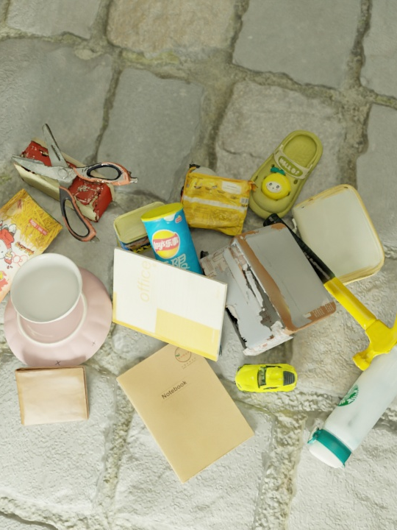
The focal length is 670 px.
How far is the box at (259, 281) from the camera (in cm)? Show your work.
Edge pixels: (238, 235), (290, 339)
Actual size: about 18.9 cm
Size in the image = sqrt((290 - 238)^2 + (339 - 235)^2) = 116 px
Depth = focal length * actual size / size in the image = 670 * 18.9 / 116 = 109.2 cm
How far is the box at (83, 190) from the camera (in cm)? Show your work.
Edge pixels: (21, 152), (110, 204)
Actual size: about 18.1 cm
Size in the image = sqrt((110 - 21)^2 + (204 - 152)^2) = 103 px
Depth = focal length * actual size / size in the image = 670 * 18.1 / 103 = 117.7 cm
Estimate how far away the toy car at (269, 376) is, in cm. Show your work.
Edge pixels: (234, 378), (297, 377)
Actual size: about 10.5 cm
Size in the image = sqrt((297 - 234)^2 + (378 - 377)^2) = 63 px
Depth = focal length * actual size / size in the image = 670 * 10.5 / 63 = 111.7 cm
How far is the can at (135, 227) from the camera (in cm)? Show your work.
Edge pixels: (121, 247), (164, 204)
Actual size: about 10.7 cm
Size in the image = sqrt((164 - 121)^2 + (247 - 204)^2) = 61 px
Depth = focal length * actual size / size in the image = 670 * 10.7 / 61 = 117.5 cm
